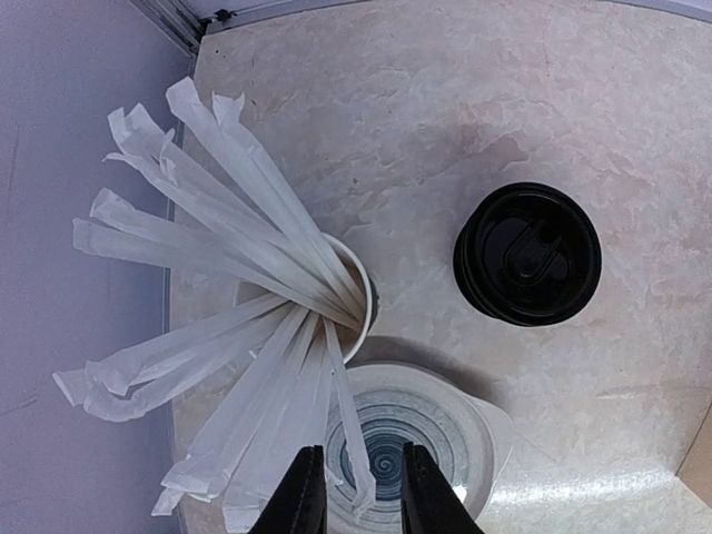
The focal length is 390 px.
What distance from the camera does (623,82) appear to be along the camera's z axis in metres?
0.296

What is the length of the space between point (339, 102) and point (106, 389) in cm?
31.9

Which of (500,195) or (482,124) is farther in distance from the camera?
(482,124)

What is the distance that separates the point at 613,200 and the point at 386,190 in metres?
0.205

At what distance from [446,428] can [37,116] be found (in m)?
0.441

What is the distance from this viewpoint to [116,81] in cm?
33.2

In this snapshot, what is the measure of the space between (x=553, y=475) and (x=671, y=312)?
179mm

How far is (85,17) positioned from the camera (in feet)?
0.886

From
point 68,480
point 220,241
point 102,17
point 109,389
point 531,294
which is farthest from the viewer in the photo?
point 102,17

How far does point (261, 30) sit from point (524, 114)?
0.301 meters

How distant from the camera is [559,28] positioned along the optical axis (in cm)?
31.4

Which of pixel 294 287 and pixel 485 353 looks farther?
pixel 485 353

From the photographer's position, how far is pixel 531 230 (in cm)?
23.7

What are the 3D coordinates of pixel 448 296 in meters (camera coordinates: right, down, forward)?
(0.075, 0.024, 0.318)

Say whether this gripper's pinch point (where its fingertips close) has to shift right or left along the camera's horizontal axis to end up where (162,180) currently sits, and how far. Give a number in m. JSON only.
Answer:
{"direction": "left", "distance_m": 0.085}

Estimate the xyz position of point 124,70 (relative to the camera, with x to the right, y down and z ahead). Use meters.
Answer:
(-0.254, -0.215, 0.339)

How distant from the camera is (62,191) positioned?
28.2 centimetres

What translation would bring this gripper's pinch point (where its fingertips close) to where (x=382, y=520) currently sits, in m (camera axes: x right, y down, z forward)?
(0.021, 0.176, 0.209)

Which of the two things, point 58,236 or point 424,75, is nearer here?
point 58,236

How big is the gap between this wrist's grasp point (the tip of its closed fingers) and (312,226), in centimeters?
13.5

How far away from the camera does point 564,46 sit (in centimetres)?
31.2

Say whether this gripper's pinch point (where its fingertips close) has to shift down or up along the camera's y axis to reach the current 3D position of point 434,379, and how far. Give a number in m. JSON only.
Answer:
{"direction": "down", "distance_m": 0.038}

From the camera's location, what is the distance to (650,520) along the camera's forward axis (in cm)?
25.1

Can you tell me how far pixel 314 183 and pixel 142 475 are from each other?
1.209 feet

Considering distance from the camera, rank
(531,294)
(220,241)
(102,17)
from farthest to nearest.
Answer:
(102,17), (531,294), (220,241)

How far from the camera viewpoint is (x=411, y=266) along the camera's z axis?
0.327 meters

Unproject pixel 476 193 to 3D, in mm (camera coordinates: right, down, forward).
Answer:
(101, -63, 320)
